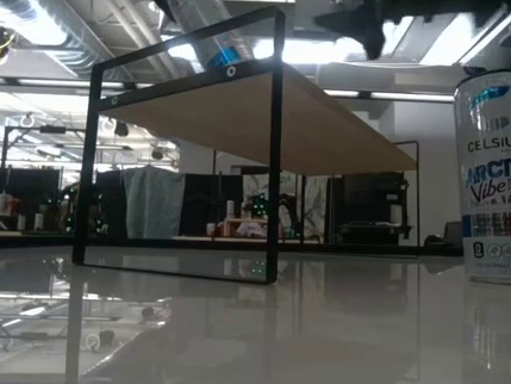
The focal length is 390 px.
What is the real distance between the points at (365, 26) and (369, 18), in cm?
1.8
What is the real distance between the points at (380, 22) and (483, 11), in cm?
12.2
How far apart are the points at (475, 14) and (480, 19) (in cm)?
1.3
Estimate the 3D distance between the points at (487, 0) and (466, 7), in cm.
2.4
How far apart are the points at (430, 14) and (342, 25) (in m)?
0.108
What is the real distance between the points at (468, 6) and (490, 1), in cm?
2.3
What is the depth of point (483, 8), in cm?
47.4
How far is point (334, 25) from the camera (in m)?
0.496
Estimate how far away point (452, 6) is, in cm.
47.1
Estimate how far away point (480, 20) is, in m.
0.482
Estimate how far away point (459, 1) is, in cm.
46.7
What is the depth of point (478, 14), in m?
0.485
